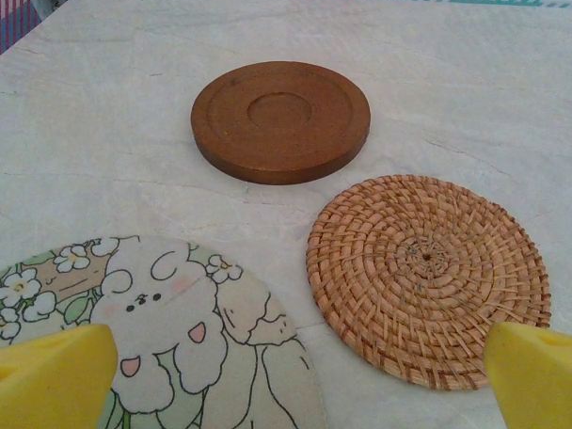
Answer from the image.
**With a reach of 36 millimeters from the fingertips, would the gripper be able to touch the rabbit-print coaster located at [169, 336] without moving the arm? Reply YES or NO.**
NO

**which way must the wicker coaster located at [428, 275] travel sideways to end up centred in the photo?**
left

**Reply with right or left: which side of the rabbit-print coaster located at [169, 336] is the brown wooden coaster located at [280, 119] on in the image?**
right

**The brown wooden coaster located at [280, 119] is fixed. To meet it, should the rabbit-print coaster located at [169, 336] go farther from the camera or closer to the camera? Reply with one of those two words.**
farther

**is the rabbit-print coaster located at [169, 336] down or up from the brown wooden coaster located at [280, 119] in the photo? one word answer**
down

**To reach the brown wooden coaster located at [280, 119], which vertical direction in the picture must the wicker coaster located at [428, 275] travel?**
up

